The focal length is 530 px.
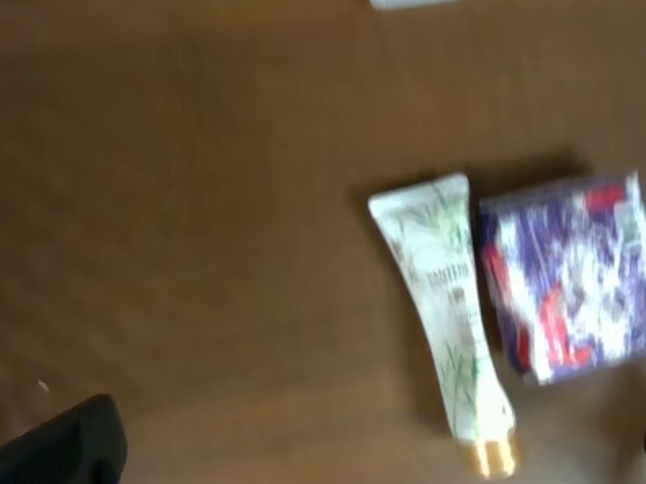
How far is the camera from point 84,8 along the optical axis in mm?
406

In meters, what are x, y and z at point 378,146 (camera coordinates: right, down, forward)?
(0.044, -0.075, 0.413)

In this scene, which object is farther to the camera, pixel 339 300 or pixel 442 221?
pixel 339 300

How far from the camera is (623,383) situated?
420 mm

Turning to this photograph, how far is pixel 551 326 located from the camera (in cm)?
35.7

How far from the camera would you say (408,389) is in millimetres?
415

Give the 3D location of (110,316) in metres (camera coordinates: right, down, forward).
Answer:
(-0.153, 0.054, 0.409)

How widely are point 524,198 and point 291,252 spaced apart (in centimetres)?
17.8

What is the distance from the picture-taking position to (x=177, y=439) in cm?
41.0

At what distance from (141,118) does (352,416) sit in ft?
0.900

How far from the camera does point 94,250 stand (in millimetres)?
408

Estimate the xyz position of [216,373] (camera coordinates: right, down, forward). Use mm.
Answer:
(-78, 98, 411)

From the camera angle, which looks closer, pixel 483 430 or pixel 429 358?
pixel 483 430

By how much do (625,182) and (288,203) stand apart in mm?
254

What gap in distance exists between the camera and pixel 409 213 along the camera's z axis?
1.243ft

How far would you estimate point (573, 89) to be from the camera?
1.367 feet

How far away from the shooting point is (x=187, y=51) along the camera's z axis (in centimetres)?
40.9

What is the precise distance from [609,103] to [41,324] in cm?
47.4

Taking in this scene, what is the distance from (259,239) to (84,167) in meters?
0.135

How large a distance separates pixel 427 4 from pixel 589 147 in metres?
0.178
